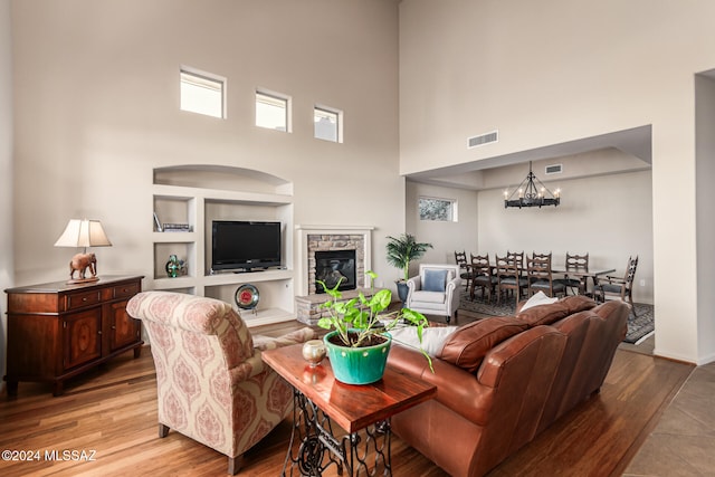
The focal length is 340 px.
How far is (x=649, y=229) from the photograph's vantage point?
683cm

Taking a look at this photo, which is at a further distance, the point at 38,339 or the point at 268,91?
the point at 268,91

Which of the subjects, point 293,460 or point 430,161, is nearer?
point 293,460

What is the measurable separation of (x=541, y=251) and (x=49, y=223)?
933cm

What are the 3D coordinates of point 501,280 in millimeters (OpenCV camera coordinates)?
(2763, 817, 6559)

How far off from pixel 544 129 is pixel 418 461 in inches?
187

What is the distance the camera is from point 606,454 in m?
2.18

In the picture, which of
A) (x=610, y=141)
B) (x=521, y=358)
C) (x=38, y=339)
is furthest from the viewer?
(x=610, y=141)

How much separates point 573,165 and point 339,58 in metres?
5.51

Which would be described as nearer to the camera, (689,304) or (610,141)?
(689,304)

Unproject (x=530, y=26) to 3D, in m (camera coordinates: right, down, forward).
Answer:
(2.62, -3.22, 5.17)

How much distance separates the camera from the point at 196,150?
483 cm

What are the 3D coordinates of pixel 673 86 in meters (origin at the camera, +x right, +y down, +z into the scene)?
(3.53, -1.70, 3.81)

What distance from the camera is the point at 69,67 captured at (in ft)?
13.0

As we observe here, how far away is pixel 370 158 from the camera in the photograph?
6754 mm

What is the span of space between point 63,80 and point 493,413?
17.5 ft

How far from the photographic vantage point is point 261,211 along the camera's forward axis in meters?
5.84

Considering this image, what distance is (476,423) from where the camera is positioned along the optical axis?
1.65m

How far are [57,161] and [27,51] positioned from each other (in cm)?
119

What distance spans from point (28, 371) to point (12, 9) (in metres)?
3.75

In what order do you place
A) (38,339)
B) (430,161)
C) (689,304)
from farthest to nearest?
(430,161) → (689,304) → (38,339)

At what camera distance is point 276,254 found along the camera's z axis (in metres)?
5.64

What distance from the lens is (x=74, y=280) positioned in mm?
3352
